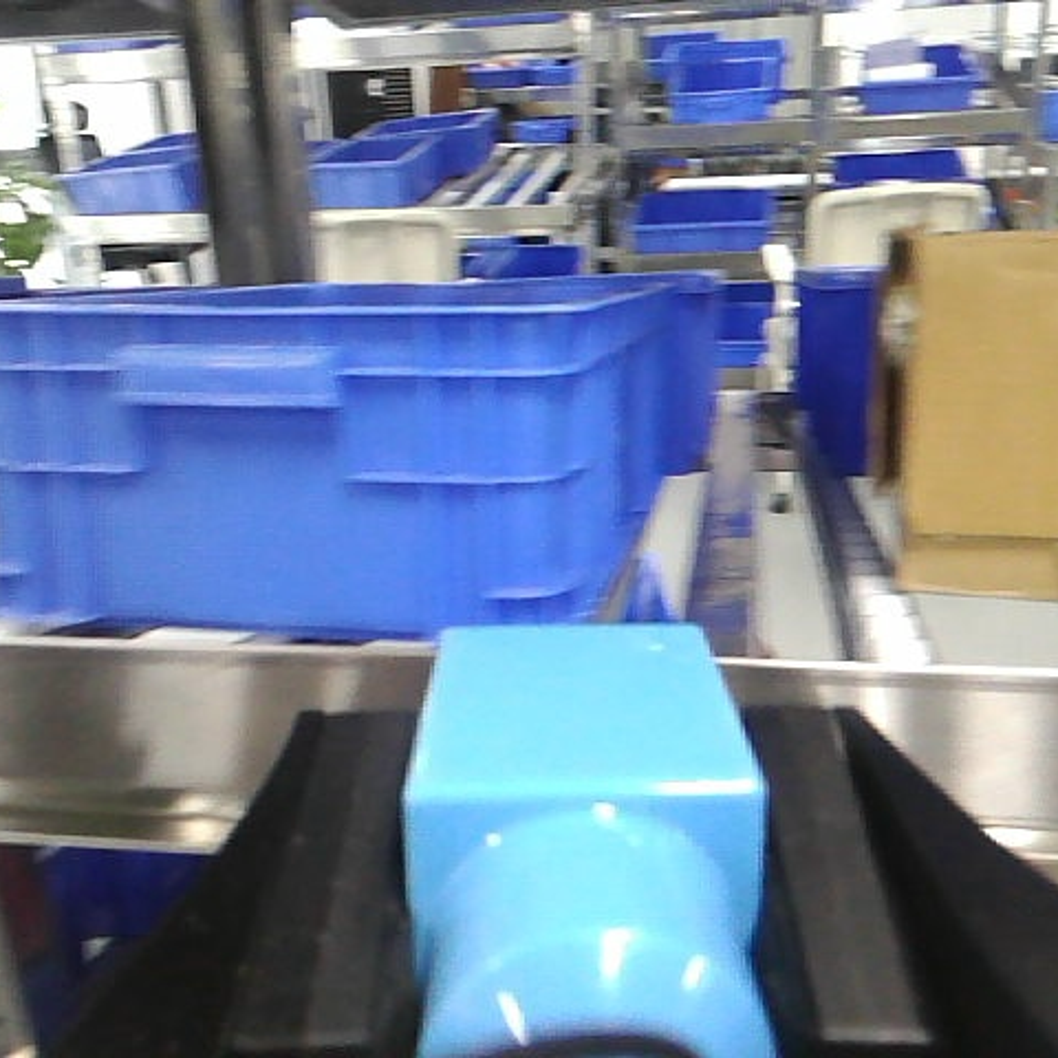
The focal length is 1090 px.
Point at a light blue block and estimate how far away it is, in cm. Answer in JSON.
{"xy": [585, 794], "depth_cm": 9.0}
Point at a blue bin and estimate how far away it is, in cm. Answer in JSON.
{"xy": [834, 298], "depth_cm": 86.2}
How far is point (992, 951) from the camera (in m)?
0.07
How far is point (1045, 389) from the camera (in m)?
0.52
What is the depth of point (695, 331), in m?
0.90
